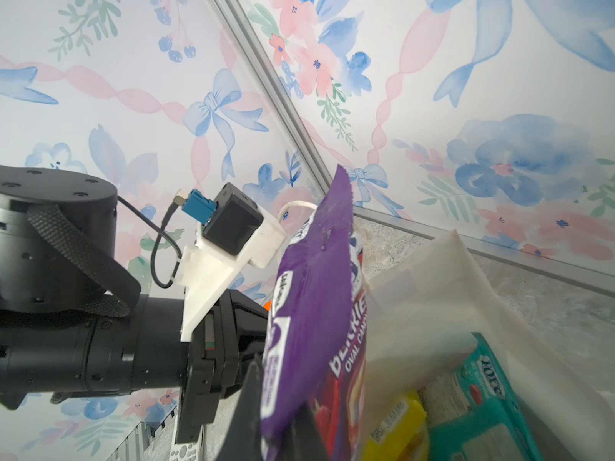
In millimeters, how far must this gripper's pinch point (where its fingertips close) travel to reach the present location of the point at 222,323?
96

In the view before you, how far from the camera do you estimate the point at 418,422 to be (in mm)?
267

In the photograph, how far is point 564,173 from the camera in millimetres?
345

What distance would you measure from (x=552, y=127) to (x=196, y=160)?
0.53 metres

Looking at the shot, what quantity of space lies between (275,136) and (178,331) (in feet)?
1.72

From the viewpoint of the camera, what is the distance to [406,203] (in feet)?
1.89

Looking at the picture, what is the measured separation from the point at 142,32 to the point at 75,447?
2.643ft

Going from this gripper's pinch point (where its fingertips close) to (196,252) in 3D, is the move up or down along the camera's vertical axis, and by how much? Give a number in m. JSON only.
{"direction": "up", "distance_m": 0.037}

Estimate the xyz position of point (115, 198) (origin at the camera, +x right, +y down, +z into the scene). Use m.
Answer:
(-0.113, -0.018, 0.139)

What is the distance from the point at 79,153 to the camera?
38.6 cm

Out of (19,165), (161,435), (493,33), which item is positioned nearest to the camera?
(493,33)

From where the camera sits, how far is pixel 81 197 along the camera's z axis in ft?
0.39

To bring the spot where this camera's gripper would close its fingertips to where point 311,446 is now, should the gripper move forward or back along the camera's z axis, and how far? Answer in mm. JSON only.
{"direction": "back", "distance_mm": 34}

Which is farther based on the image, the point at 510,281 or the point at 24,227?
the point at 510,281

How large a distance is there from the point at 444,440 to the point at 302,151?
558mm

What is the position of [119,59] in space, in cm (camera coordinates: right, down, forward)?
(-31.6, -27.1, 39.8)

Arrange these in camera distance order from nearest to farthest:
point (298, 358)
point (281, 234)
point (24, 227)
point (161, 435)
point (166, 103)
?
point (298, 358)
point (24, 227)
point (281, 234)
point (166, 103)
point (161, 435)

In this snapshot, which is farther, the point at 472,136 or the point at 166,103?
the point at 166,103

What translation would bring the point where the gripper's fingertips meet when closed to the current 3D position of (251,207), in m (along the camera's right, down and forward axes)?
(-0.021, -0.064, 0.058)

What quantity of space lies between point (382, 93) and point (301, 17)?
0.17m

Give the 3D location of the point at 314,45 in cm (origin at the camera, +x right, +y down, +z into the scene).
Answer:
(0.9, -29.1, 43.9)

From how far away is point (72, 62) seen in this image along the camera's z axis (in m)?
0.36

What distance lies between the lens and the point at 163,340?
0.522ft

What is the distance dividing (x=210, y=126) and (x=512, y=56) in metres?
0.47

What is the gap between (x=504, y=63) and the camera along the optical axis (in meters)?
0.30

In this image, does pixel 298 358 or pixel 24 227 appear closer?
pixel 298 358

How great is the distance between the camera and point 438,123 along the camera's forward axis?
40.1 cm
